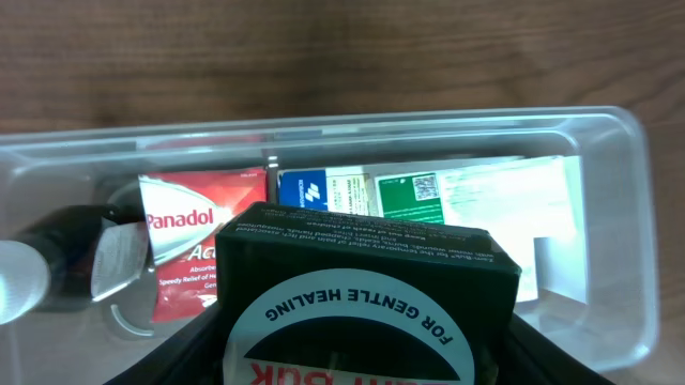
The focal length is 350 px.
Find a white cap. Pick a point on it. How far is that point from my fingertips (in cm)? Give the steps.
Where the fingertips would meet: pixel (341, 316), depth ≈ 9.5 cm
White cap: pixel (25, 268), depth ≈ 12.9 cm
Ahead = object depth - fingertip depth = 12.9 - 9.5 = 3.4 cm
Right of the fingertips ≈ -11.9 cm
Down from the fingertips ≈ -0.5 cm
Straight-line distance = √(ahead² + right² + down²) = √(3.4² + (-11.9)² + (-0.5)²) = 12.4 cm
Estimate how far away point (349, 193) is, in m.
0.219
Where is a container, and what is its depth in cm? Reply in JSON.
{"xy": [614, 246], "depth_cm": 19.4}
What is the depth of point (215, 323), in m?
0.078
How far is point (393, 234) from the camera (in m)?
0.080
